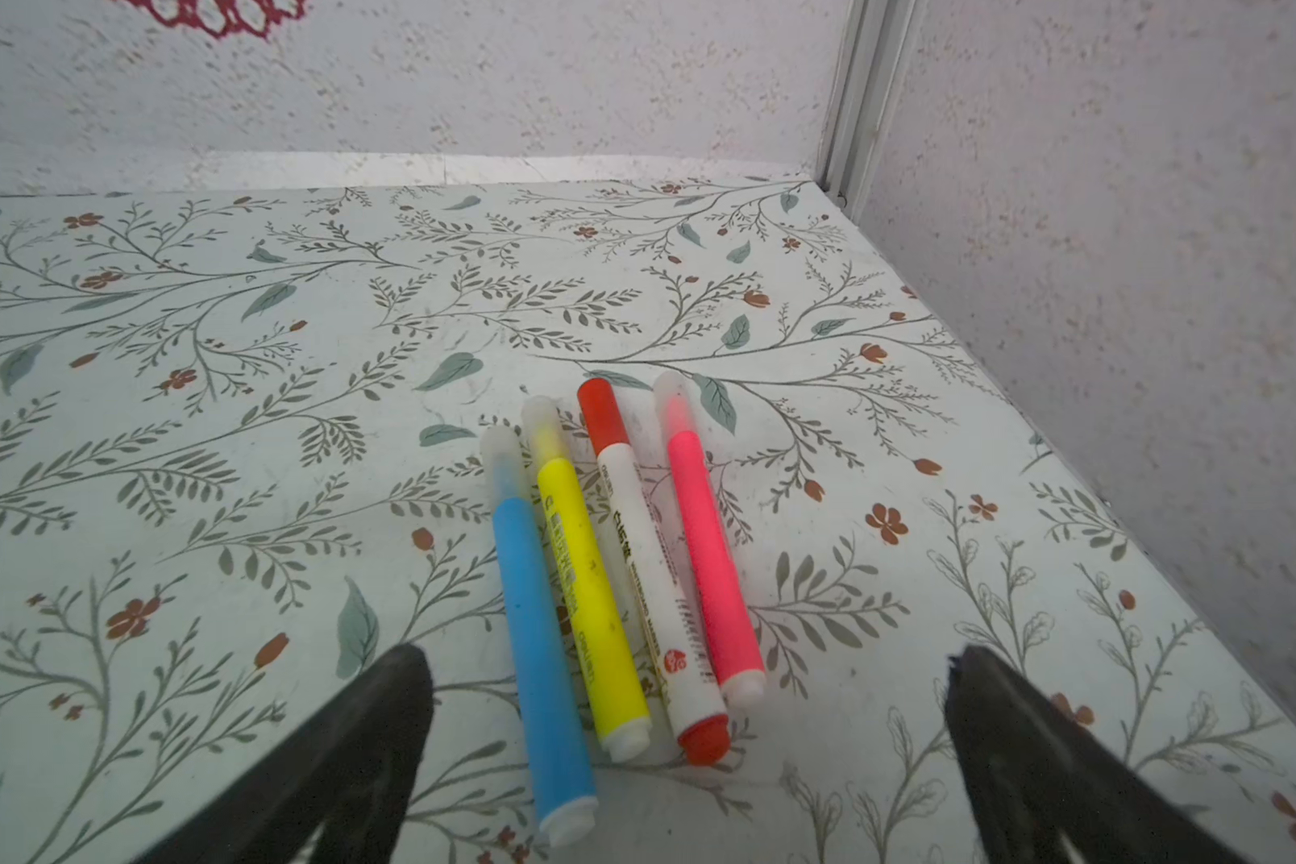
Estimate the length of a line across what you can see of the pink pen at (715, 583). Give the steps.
Real span ≈ 13.3 cm
Edges: (660, 378), (748, 703)
Span in the image = √((748 − 660)² + (703 − 378)²) = 337 px
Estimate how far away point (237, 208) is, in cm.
35.2
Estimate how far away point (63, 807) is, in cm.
13.9
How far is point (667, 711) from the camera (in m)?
0.157
